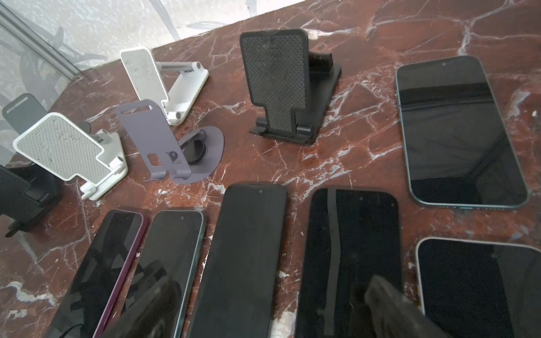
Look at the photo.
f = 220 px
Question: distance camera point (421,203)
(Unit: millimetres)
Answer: The z-distance from the camera to point (421,203) is 175 mm.

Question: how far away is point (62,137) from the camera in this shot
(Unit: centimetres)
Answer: Seen from the camera, point (62,137) lies at a depth of 27.2 cm.

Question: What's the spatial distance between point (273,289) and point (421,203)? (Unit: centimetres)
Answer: The Euclidean distance from point (273,289) to point (421,203) measures 13.6 cm.

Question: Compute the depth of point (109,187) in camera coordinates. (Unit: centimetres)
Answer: From the lens, point (109,187) is about 31.1 cm away.

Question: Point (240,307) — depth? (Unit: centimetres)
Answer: Point (240,307) is at a depth of 18.3 cm.

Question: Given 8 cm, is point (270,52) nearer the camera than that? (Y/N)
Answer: N

